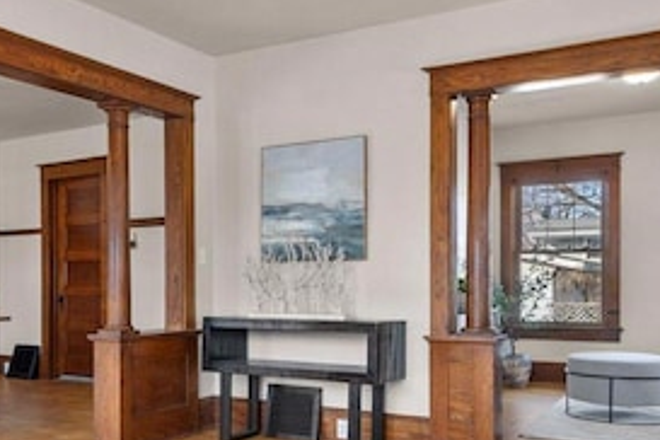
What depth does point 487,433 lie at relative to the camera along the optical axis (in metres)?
4.37

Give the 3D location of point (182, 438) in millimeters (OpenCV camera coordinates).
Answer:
(-989, 1464, 4904)

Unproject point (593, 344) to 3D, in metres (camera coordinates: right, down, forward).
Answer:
(2.66, 1.30, 7.87)

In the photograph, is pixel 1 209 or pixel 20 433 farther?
pixel 1 209

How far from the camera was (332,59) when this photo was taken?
523 centimetres

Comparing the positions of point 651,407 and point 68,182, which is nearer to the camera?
point 651,407

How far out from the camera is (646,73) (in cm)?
440

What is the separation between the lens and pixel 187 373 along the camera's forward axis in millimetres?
5091

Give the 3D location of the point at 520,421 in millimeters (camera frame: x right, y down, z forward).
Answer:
(1441, 1550, 5771)

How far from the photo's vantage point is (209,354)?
5087 mm

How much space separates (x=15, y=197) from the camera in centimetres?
831

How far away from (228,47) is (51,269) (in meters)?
3.84

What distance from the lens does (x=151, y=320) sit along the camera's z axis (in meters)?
7.42

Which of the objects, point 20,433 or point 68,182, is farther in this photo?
point 68,182

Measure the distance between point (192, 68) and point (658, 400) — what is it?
425cm

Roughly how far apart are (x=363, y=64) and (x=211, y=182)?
1336 mm

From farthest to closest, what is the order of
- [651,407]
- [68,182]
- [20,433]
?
1. [68,182]
2. [651,407]
3. [20,433]

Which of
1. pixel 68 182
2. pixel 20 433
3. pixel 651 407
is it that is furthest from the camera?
pixel 68 182

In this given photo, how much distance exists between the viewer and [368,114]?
16.6 ft

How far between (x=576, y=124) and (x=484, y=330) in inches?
168

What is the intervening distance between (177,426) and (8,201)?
14.9ft

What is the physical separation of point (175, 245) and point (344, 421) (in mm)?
1655

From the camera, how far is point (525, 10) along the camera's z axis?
4.63 m
